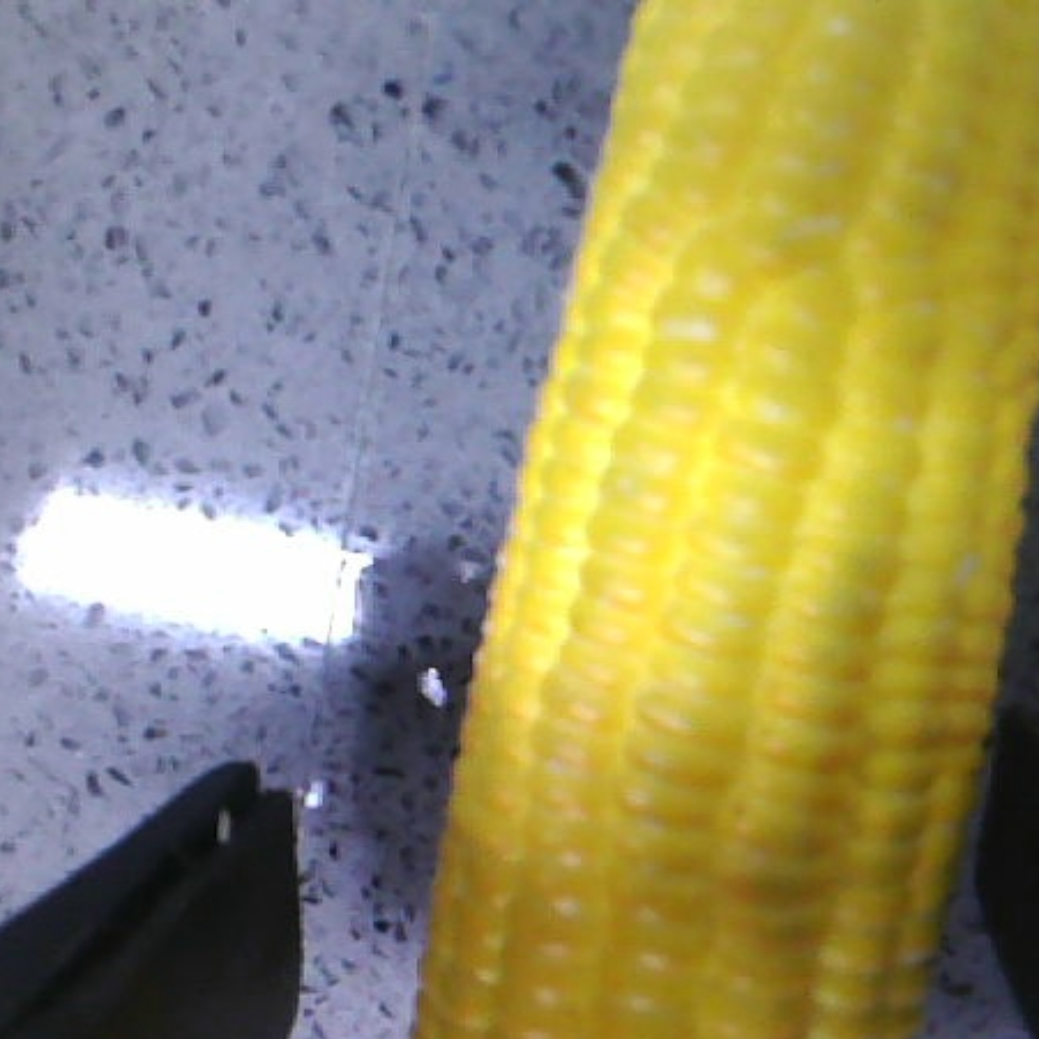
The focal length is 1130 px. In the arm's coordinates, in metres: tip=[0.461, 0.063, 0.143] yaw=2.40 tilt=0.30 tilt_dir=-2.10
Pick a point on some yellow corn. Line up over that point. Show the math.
Yellow corn: pixel (726, 724)
Spot straight below the gripper: (638, 837)
Offset right in the image ≈ 0.009 m
Offset up in the image ≈ 0.017 m
Image right, in the arm's axes = (cos(yaw), sin(yaw)) = (cos(2.40), sin(2.40)) = (-0.737, 0.675)
Image up, in the arm's axes = (-sin(yaw), cos(yaw)) = (-0.675, -0.737)
Move = offset right · image right + offset up · image up = 0.009 · (-0.737, 0.675) + 0.017 · (-0.675, -0.737) = (-0.018, -0.006) m
New position = tip + move = (0.461, 0.063) + (-0.018, -0.006) = (0.443, 0.057) m
Distance to move = √((-0.018)² + (-0.006)²) = 0.019 m
Lined up before moving (within 0.02 m)? 0.019 < 0.02, so yes
